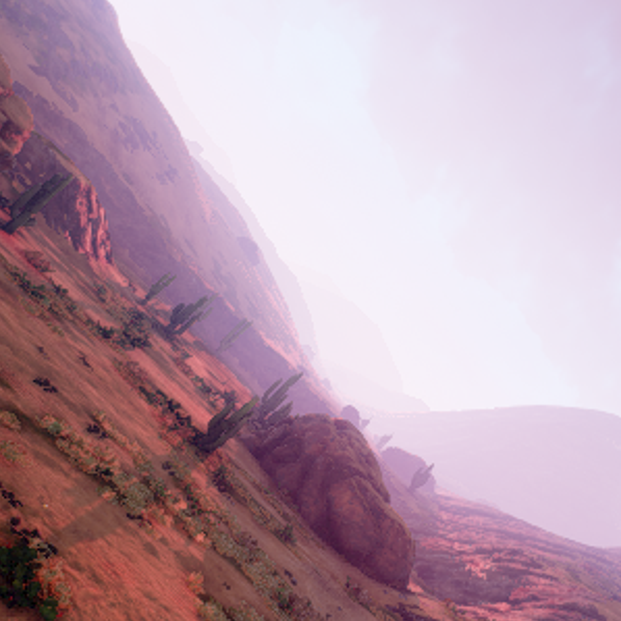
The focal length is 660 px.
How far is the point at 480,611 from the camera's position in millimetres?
42378

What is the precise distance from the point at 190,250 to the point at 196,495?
62096mm

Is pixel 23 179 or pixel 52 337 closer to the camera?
pixel 52 337

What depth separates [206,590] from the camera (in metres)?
14.7

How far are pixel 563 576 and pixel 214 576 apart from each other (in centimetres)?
4883

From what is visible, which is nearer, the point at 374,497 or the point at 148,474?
the point at 148,474

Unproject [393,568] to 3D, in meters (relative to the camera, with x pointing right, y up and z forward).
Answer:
(4.18, -12.95, 31.35)

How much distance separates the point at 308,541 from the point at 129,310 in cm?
1843

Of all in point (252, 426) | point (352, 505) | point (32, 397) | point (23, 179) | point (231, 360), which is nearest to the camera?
point (32, 397)

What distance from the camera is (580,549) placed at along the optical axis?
70.1 m

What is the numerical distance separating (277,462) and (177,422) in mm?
11317

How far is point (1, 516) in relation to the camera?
35.4 ft

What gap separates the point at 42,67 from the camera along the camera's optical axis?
236 ft

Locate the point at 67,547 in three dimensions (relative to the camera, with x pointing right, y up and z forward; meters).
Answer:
(-4.09, -4.13, 11.53)

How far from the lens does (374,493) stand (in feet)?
108

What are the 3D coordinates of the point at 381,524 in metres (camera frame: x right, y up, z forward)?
(3.59, -10.81, 31.81)

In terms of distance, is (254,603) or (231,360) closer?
(254,603)

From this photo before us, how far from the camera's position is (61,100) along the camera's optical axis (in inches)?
2782

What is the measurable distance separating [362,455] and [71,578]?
26249mm

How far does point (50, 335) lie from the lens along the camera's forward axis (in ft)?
72.6

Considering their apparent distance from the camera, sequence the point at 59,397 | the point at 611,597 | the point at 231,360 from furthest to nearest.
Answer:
the point at 231,360 > the point at 611,597 > the point at 59,397

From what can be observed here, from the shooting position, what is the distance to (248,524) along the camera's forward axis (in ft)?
73.3

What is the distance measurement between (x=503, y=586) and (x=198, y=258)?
5155cm
